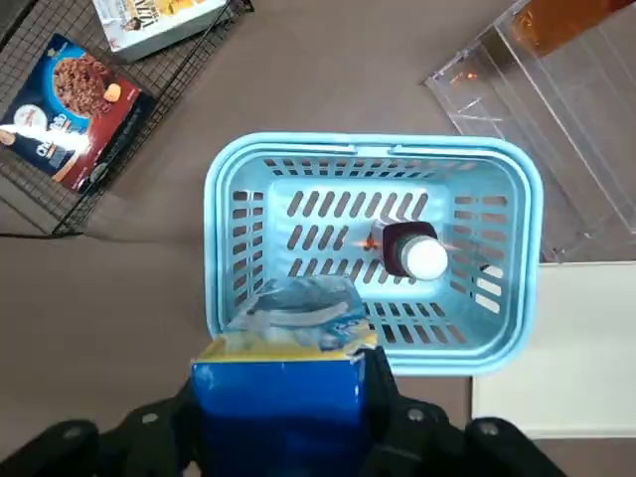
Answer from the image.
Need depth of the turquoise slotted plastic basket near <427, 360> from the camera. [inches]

~15.1in.

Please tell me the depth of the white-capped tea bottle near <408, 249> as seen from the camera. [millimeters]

~347mm.

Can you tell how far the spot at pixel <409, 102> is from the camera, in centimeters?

~52.5cm.

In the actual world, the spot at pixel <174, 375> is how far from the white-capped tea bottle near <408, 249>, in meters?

~0.420m.

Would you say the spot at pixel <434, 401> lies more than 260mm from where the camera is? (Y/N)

Y.

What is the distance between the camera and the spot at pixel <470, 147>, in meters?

~0.358m.

